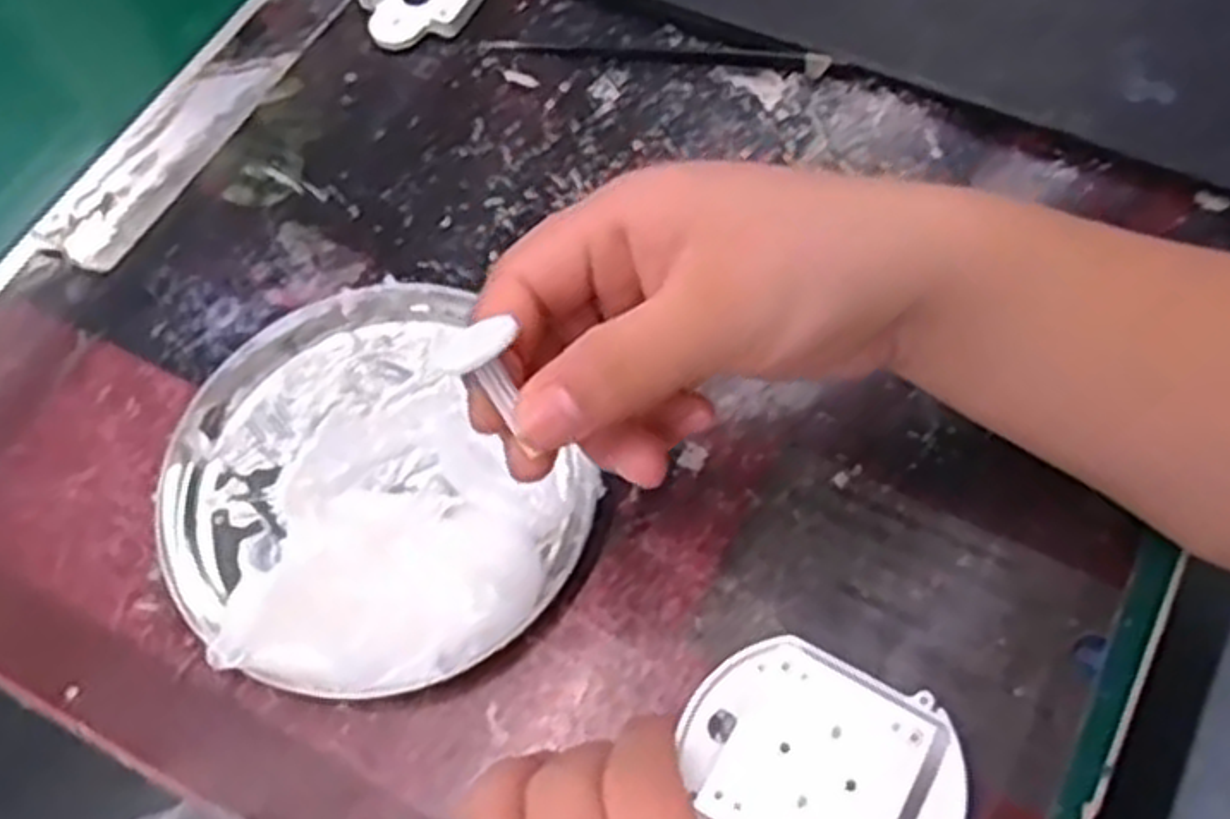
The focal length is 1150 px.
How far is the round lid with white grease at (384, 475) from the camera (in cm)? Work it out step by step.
Edge pixels: (156, 492), (601, 492)
Real span ≈ 13.1 cm
Apparent span = 601 - 156 = 445 px
Distance from the camera = focal length * real span / apparent span = 1150 * 13.1 / 445 = 33.9 cm
